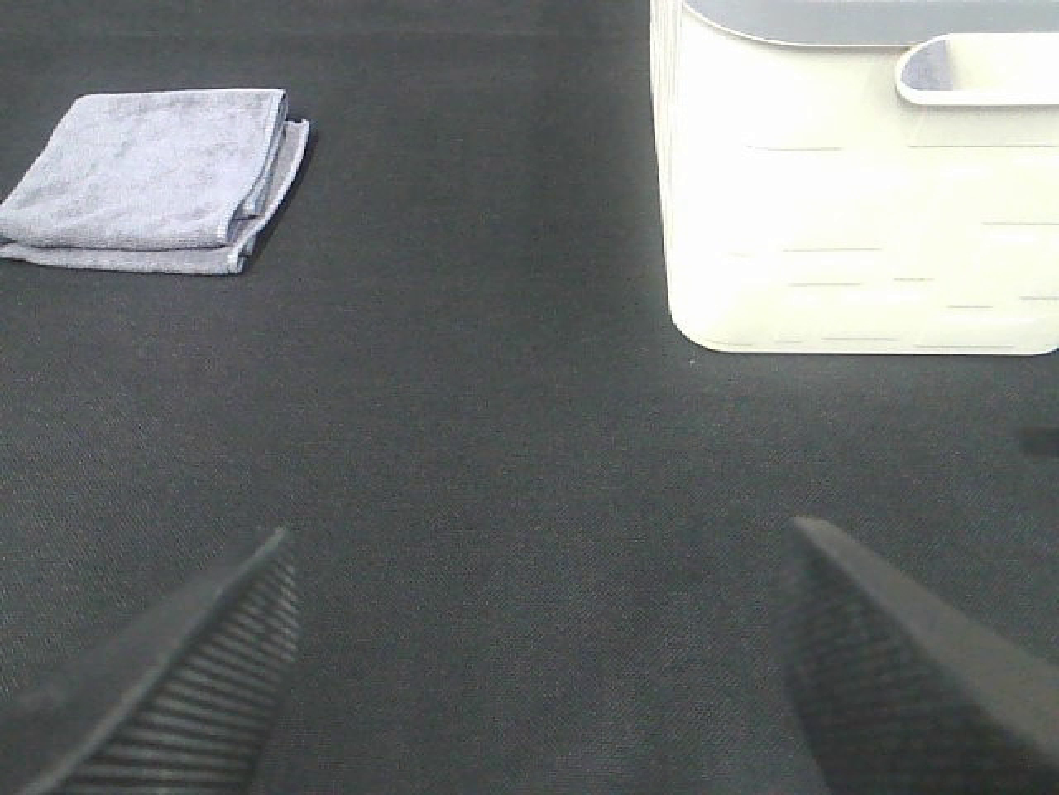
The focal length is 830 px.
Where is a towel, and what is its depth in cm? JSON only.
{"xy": [158, 174], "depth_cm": 55.4}
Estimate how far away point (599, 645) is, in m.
0.36
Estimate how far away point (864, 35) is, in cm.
30.1
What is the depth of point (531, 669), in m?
0.35
